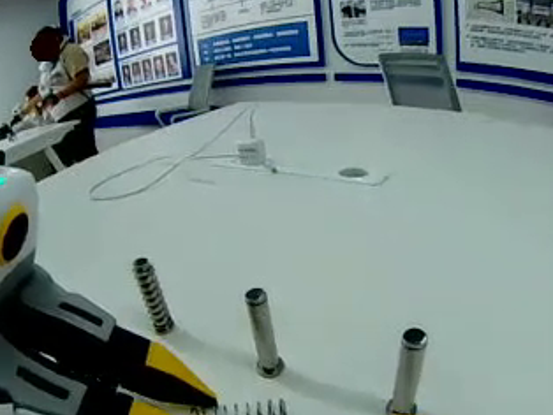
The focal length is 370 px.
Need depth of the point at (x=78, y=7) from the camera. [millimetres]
Depth: 3519 millimetres.

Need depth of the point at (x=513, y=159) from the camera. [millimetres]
Depth: 535 millimetres.

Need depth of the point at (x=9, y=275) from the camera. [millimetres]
Depth: 138 millimetres.

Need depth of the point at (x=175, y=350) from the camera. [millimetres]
Depth: 234 millimetres.

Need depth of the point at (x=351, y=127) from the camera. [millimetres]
Depth: 784 millimetres.

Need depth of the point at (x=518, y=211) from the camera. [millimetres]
Depth: 361 millimetres.

